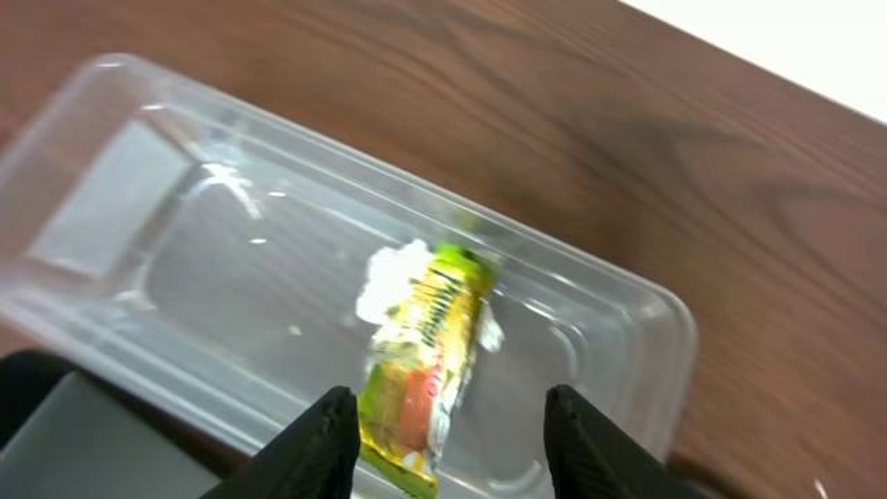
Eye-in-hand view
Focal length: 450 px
Question: from the fingertips, is the snack wrapper @ (426,289) under 30 cm away
Write 1 for yes and 0 for no.
Answer: 1

